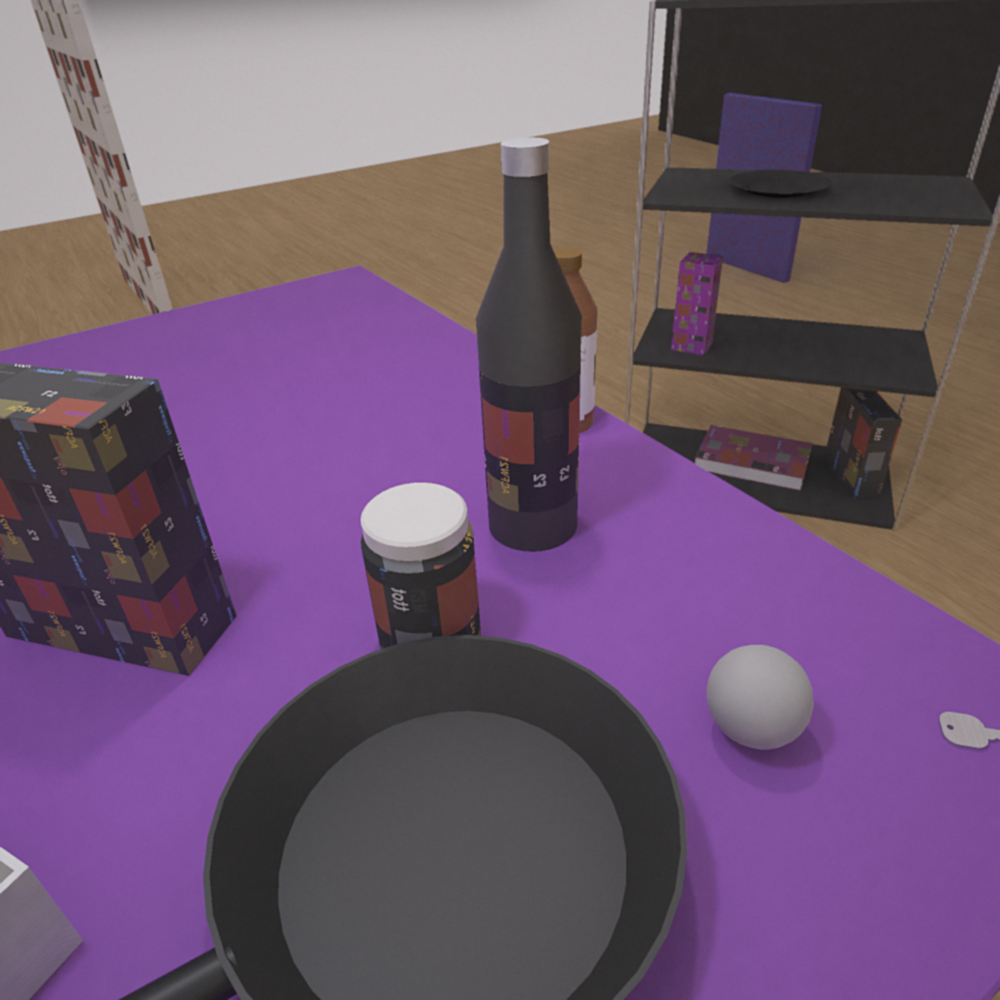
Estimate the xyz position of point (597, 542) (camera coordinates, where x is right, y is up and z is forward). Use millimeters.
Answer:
(80, -35, 630)

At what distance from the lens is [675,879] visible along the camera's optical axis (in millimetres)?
355

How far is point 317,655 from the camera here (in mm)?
540

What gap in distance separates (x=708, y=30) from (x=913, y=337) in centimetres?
387.8

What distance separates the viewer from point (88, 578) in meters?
0.495

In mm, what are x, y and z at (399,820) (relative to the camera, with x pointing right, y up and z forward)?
(-56, -180, 429)

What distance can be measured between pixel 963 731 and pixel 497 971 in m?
0.310

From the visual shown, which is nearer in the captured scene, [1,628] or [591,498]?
[1,628]

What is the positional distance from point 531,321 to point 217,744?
34.0 centimetres

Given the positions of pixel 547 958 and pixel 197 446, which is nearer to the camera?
pixel 547 958

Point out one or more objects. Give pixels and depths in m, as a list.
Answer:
- ball [760, 697]: 0.429 m
- pan [442, 837]: 0.420 m

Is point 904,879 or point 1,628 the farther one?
point 1,628

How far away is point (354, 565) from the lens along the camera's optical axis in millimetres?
619

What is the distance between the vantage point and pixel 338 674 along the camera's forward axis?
18.39 inches

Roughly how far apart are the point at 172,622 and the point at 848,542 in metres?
1.439

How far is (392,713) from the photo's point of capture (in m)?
0.482

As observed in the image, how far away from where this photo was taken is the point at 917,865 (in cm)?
40.0

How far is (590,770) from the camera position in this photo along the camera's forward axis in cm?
45.0
